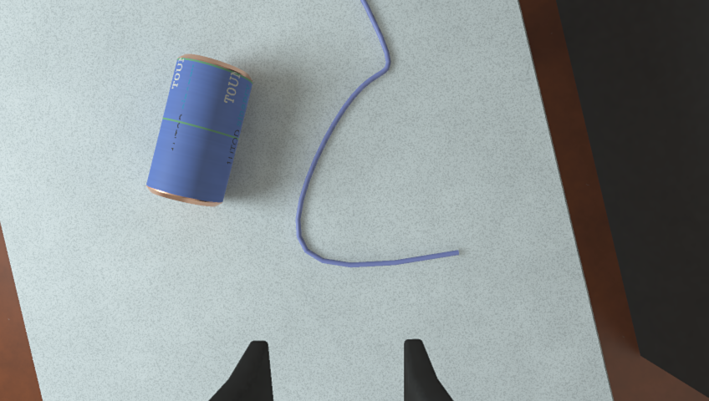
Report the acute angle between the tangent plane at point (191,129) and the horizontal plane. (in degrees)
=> 10
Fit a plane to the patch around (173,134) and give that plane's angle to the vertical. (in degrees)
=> 74
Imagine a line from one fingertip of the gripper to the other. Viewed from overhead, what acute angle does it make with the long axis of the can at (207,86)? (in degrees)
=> 74
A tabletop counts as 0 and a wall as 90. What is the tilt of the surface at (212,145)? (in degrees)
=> 44
